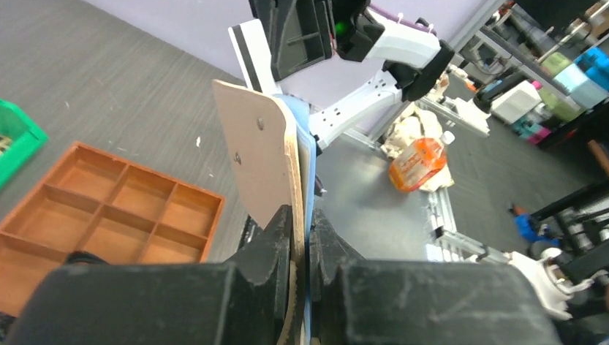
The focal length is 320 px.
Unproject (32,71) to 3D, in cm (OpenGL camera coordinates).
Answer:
(-52.3, 19.3, -60.1)

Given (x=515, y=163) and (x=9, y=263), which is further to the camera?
(x=515, y=163)

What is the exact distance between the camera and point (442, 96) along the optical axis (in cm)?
144.9

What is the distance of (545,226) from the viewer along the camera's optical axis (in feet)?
9.525

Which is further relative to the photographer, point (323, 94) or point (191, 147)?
point (323, 94)

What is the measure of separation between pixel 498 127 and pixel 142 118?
4.668 meters

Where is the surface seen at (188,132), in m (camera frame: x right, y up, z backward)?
(-0.252, 0.087, -0.687)

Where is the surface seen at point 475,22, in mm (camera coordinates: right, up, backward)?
(389, 342, -714)

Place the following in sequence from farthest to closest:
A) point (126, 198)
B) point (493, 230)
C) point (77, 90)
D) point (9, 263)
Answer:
point (493, 230) → point (77, 90) → point (126, 198) → point (9, 263)

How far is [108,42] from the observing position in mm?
740

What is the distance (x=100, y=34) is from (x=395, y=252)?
0.871 meters

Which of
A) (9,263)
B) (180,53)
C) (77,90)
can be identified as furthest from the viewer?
(180,53)

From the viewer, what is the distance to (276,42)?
245 millimetres

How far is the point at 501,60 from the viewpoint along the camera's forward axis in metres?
0.915

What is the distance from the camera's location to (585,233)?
10.306 ft

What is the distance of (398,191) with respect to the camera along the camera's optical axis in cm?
90.3

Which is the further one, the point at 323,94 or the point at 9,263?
the point at 323,94

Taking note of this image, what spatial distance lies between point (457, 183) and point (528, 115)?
2.331m

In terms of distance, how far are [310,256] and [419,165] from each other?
791mm

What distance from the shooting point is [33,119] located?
546 mm

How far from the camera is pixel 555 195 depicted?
3.728m

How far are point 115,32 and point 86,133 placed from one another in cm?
34.0

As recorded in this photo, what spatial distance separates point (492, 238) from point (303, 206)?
2904 mm
